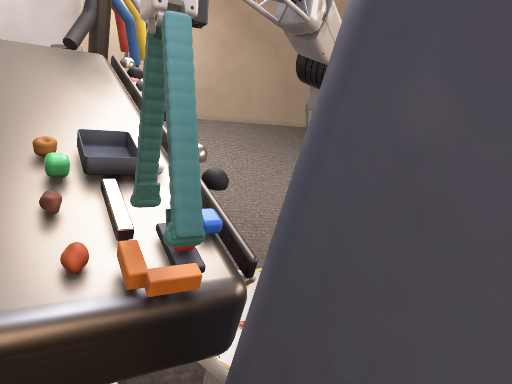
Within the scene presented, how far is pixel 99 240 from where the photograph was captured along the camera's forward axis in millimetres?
656

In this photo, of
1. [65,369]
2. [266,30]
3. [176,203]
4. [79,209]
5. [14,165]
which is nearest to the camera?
[176,203]

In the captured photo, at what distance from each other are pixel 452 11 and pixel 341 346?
28.1 centimetres

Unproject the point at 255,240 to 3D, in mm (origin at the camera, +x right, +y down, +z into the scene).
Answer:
(-4, 343, 2744)

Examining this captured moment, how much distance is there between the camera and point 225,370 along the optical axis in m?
0.735

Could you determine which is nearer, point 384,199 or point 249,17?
point 384,199

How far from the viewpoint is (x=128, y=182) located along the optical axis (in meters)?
0.846

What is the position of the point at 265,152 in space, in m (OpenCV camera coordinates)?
(0.105, -0.437, 4.293)

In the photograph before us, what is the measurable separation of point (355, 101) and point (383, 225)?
10.8 cm

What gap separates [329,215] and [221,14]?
14.204 feet

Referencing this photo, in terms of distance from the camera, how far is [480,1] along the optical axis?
0.238 metres

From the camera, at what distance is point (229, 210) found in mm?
3015

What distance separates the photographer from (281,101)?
5138 millimetres

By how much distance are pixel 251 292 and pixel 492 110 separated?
5.604ft

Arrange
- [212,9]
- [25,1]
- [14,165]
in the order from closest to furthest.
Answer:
[14,165]
[25,1]
[212,9]

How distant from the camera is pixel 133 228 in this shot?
0.669m

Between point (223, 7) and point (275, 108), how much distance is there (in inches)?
56.99

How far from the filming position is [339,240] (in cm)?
35.2

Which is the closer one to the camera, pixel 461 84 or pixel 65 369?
pixel 461 84

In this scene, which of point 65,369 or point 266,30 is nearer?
point 65,369

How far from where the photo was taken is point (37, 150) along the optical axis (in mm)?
836

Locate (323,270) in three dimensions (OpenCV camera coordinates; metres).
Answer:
(0.065, 0.075, 0.372)

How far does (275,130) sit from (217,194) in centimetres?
213.7
